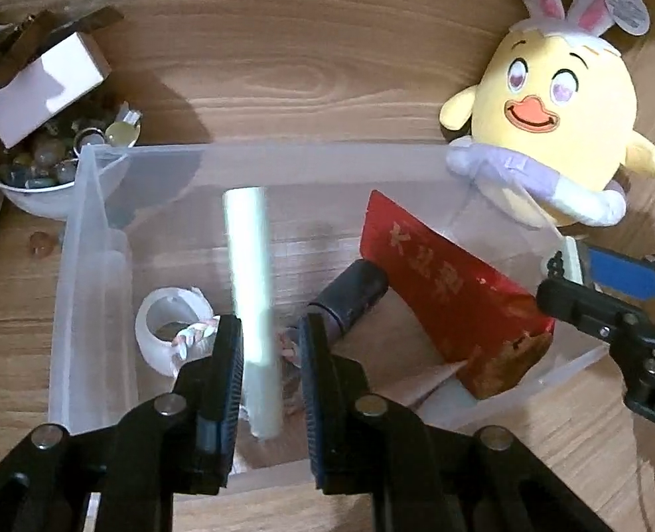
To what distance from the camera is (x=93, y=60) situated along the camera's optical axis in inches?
6.81

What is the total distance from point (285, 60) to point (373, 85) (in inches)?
3.42

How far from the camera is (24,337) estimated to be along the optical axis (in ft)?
0.575

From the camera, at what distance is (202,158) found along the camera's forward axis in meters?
0.194

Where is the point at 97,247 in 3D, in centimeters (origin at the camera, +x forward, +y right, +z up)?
(16.8, -10.6, 0.7)

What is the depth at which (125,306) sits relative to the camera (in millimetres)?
195

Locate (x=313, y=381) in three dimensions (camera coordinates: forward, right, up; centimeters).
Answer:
(9.1, -0.3, -2.6)

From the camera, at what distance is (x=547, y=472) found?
61 millimetres

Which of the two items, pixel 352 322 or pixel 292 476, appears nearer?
pixel 292 476

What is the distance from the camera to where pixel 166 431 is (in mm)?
71

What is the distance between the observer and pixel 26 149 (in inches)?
7.17

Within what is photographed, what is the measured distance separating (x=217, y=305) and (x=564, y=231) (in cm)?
33.4

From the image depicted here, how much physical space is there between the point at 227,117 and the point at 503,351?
10.27 inches

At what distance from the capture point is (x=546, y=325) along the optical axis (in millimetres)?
167

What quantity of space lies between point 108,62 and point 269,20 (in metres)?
0.121

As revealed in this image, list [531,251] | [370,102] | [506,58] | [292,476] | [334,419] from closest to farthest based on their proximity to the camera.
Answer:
[334,419]
[292,476]
[531,251]
[506,58]
[370,102]

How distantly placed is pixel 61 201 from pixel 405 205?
22.1 cm

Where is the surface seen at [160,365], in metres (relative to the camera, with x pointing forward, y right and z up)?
(0.175, -0.076, -0.048)

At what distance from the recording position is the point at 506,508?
0.181ft

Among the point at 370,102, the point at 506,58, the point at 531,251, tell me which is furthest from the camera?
the point at 370,102

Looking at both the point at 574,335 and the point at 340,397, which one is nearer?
the point at 340,397

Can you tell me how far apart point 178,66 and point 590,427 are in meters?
0.388
